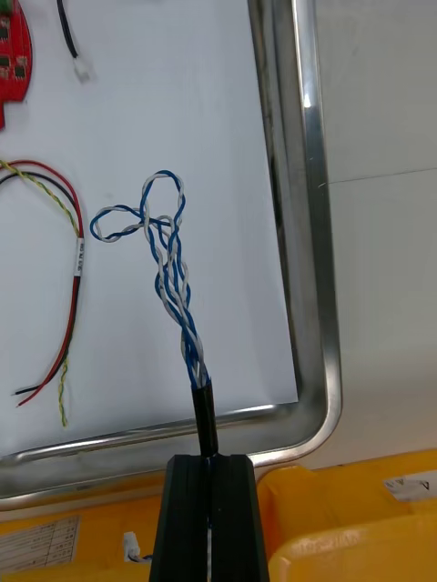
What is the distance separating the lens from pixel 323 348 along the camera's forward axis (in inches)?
8.53

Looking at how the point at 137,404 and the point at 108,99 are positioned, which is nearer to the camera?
the point at 108,99

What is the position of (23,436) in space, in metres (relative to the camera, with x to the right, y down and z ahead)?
(-0.130, 0.101, 0.247)

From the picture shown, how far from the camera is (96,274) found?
22.6cm

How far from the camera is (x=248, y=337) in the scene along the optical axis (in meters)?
0.244

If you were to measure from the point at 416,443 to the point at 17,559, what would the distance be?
0.965ft

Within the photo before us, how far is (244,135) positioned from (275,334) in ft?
0.423

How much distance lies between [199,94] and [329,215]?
0.102 meters

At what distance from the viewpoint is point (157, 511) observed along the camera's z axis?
0.831ft

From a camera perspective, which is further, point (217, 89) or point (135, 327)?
point (135, 327)

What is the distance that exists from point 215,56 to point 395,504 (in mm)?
297

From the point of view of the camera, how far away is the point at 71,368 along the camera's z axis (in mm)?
238

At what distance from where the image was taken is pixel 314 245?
20.3 cm

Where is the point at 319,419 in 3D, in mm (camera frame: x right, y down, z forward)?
(70, 83, 231)

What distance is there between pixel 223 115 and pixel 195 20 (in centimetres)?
5.2

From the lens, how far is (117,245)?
223 mm

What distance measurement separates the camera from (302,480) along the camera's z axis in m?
0.263

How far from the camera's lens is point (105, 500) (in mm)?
264

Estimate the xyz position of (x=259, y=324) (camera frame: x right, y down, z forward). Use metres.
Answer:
(0.032, 0.023, 0.242)

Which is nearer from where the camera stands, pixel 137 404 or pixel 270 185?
pixel 270 185

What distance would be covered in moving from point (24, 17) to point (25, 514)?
32.2 cm
